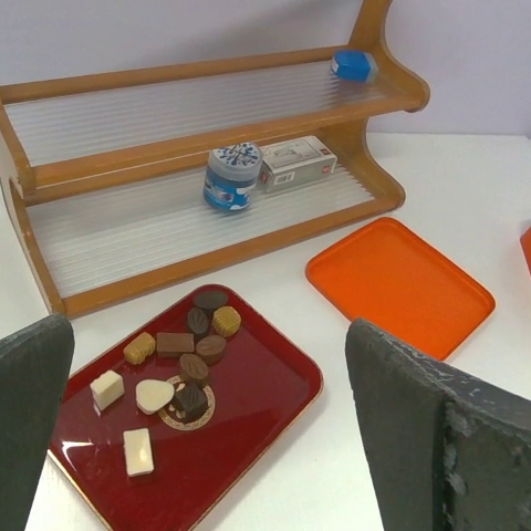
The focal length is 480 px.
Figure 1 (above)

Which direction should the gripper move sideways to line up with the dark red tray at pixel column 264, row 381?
right

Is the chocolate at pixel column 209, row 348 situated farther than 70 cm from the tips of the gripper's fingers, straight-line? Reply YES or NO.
NO.

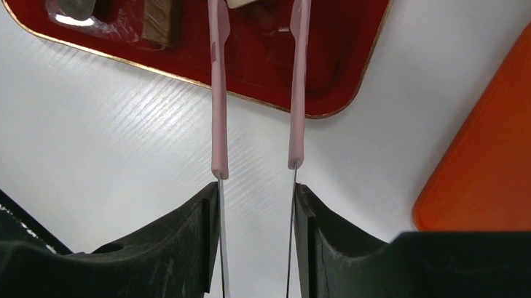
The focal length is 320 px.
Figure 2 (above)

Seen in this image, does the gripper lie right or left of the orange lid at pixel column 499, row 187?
left

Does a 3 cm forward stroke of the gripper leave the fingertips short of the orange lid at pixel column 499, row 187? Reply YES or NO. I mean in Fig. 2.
YES.

